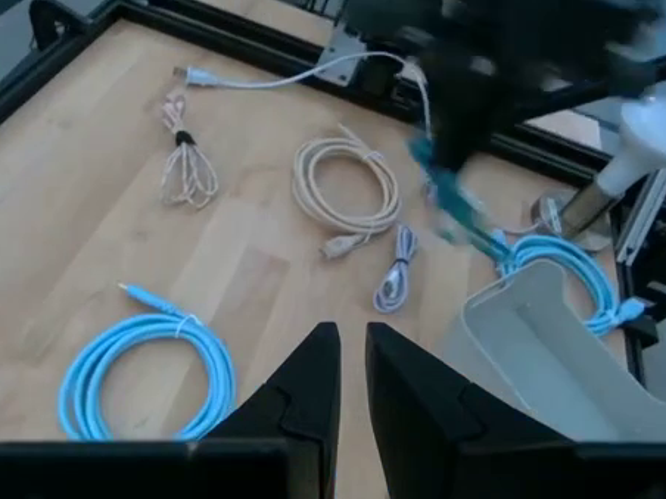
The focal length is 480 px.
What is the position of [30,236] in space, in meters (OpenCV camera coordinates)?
(-0.282, -0.012, 0.426)

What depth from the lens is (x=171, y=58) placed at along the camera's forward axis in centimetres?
61.8

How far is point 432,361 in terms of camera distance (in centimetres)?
8.5

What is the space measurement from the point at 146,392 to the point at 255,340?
3.98 inches

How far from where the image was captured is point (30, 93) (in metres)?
0.521

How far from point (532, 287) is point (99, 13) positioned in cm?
62.8

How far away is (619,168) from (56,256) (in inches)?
22.72

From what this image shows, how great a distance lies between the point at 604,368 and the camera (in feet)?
1.509

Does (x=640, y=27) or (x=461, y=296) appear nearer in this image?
(x=640, y=27)

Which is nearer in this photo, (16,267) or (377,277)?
(16,267)

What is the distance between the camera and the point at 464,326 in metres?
0.398

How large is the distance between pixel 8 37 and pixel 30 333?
1.895m

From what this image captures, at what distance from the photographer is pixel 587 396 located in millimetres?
478

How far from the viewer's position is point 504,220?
0.599 m

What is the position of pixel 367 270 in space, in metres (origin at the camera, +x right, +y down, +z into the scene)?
(0.035, 0.022, 0.504)

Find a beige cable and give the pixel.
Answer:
(345, 184)

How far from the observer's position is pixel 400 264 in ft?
1.632
